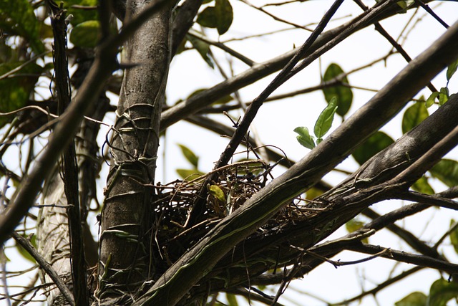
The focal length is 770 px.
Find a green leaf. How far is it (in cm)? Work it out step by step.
Location: (338, 89)
Edge pixels: (330, 64), (346, 113)
Size in pixels = sqrt((346 - 330)^2 + (113 - 64)^2) = 52 px
Actual size: about 8.5 cm
Depth = focal length * actual size / size in pixels = 770 * 8.5 / 52 = 125.9 cm
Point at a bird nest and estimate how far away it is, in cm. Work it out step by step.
Location: (215, 204)
Edge pixels: (155, 221), (303, 198)
Size in pixels = sqrt((303 - 155)^2 + (221 - 198)^2) = 150 px
Actual size: about 18.5 cm
Depth = focal length * actual size / size in pixels = 770 * 18.5 / 150 = 95.0 cm
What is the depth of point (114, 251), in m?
0.941
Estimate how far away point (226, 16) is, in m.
1.239
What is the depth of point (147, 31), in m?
1.032
